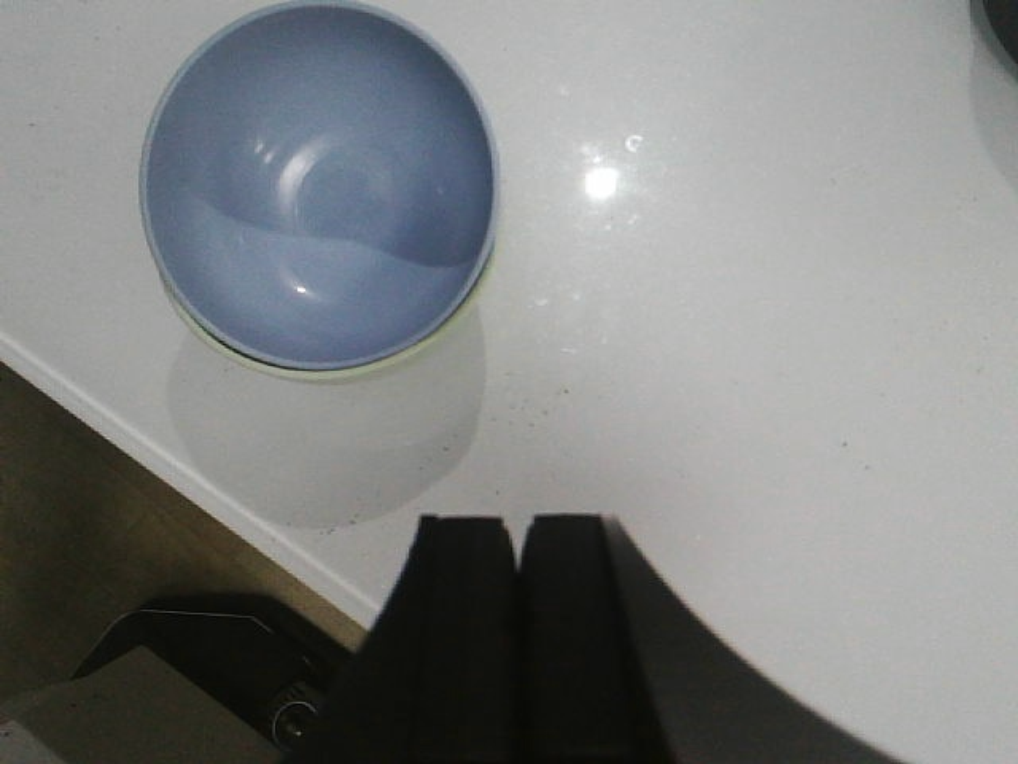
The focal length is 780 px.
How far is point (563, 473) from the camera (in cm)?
33.2
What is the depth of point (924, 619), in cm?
31.1
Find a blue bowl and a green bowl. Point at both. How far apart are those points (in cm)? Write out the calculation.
Blue bowl: pixel (320, 182), depth: about 35.5 cm
Green bowl: pixel (454, 306), depth: about 29.0 cm
Offset in the image plane: about 8.8 cm
Depth offset = 35.5 - 29.0 = 6.5 cm
Distance = sqrt(offset in the image plane^2 + depth offset^2) = sqrt(8.8^2 + 6.5^2) = 10.9 cm
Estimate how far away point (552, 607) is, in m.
0.093
